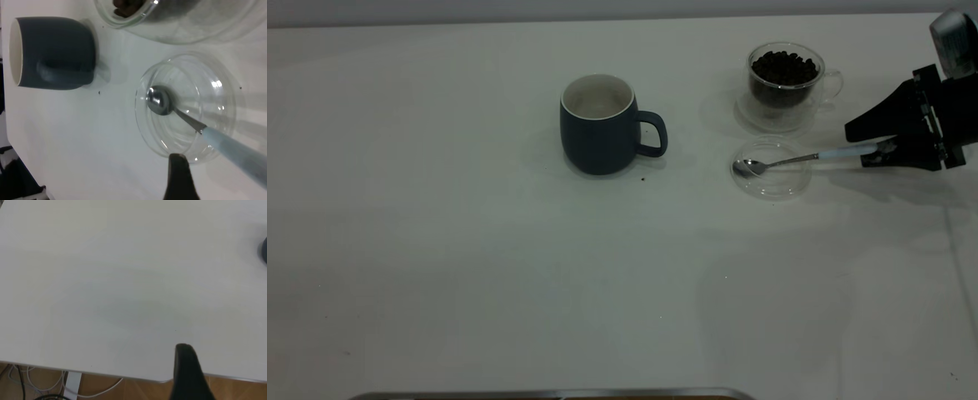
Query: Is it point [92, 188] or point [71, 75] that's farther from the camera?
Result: Point [92, 188] is further.
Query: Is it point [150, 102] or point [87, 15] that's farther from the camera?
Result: Point [87, 15] is further.
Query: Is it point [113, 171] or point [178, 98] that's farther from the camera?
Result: Point [113, 171] is further.
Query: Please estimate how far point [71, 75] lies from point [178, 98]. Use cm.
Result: It comes to 12.7 cm.
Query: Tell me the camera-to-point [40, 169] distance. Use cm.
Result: Around 59.3 cm.
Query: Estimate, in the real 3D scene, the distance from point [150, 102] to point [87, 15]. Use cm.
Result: That's roughly 17.2 cm.
